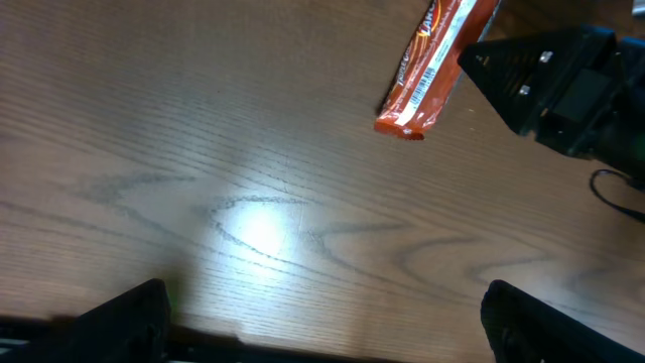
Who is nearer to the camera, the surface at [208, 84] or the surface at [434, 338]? the surface at [208, 84]
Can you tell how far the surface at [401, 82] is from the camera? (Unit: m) approx. 0.273 metres
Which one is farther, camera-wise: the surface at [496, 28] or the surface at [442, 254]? the surface at [442, 254]
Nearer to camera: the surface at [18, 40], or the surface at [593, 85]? the surface at [593, 85]
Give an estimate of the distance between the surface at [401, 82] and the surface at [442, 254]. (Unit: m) approx. 0.203 metres
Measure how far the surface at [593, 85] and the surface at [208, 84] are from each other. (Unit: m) approx. 0.264 metres
